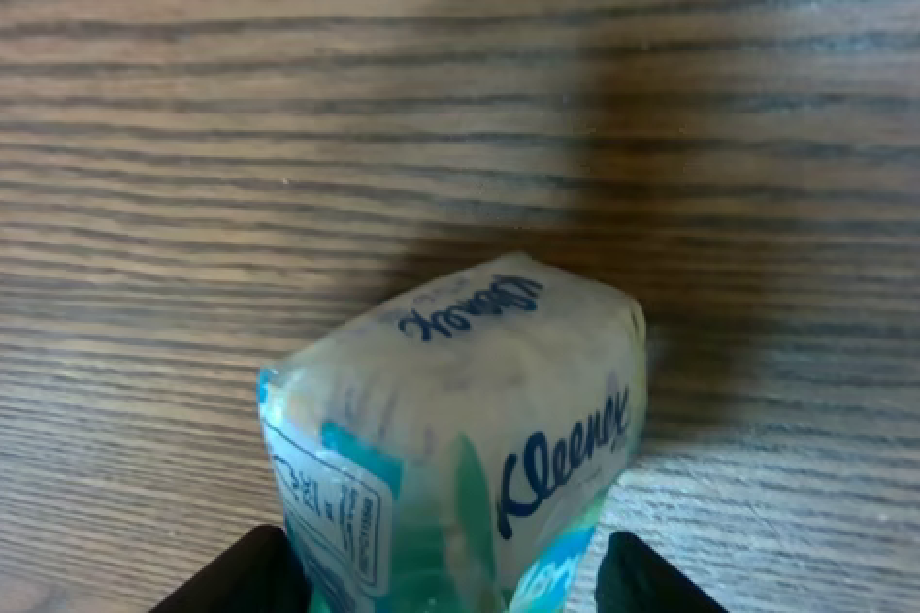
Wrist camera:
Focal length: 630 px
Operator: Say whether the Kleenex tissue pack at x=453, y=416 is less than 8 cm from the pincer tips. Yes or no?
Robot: yes
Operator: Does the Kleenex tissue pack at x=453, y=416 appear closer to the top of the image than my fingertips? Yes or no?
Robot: yes
